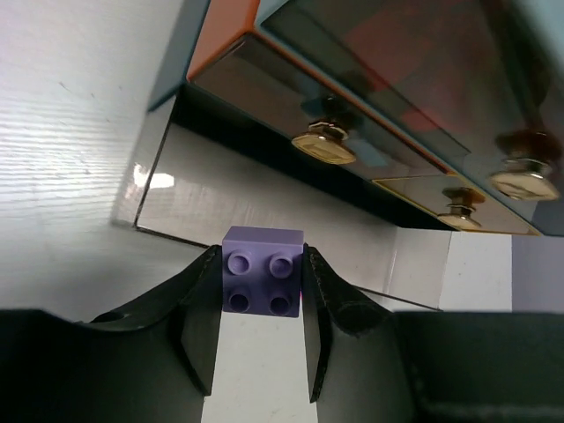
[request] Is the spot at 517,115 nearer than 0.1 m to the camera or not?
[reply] No.
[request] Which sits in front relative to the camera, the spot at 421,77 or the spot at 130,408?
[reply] The spot at 130,408.
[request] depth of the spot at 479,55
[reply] ~0.125 m.
